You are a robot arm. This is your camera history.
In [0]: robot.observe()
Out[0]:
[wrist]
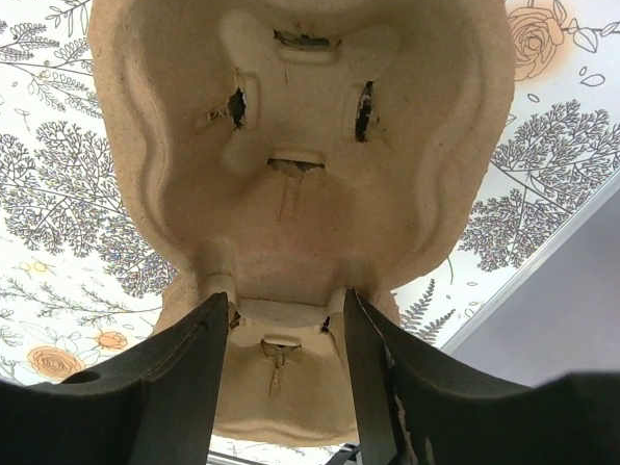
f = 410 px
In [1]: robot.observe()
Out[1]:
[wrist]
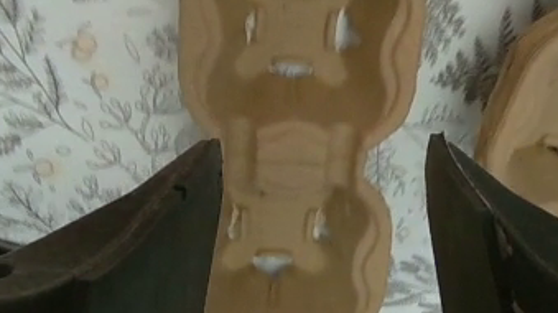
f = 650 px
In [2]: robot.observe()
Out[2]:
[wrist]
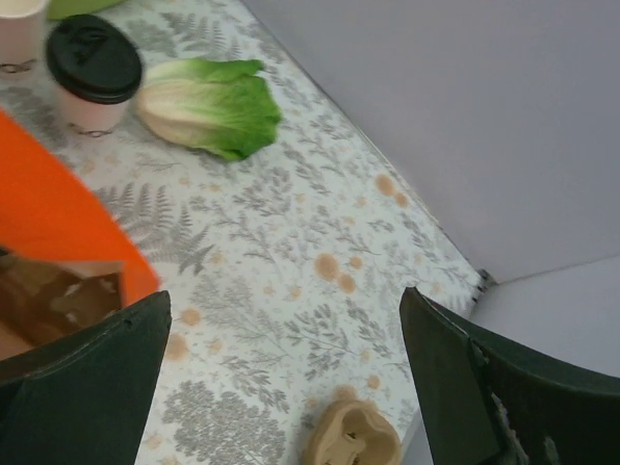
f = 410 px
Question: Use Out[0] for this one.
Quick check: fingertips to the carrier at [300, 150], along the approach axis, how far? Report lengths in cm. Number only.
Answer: 4.7

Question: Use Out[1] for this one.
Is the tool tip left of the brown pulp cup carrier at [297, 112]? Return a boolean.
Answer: false

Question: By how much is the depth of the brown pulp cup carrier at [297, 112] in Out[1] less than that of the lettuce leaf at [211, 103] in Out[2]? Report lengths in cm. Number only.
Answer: 18.2

